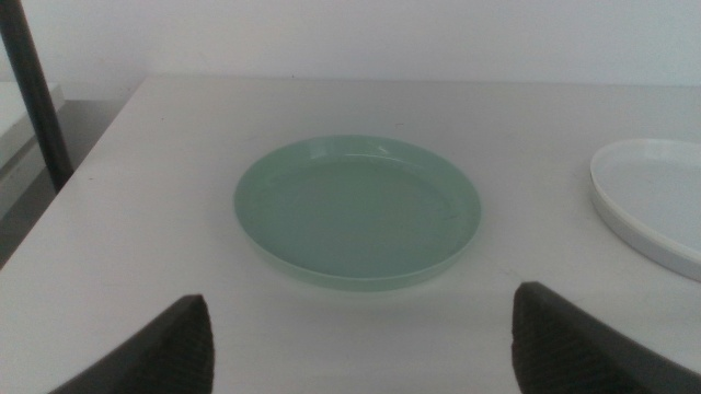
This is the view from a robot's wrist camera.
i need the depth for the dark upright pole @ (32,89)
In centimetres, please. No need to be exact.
36 cm
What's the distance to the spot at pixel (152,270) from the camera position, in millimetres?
322 mm
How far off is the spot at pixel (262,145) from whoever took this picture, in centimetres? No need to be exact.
47 cm
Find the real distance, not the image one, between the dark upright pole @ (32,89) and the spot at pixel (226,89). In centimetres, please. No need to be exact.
24 cm
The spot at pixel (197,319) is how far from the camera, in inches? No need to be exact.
4 in
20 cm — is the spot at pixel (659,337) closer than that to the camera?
no
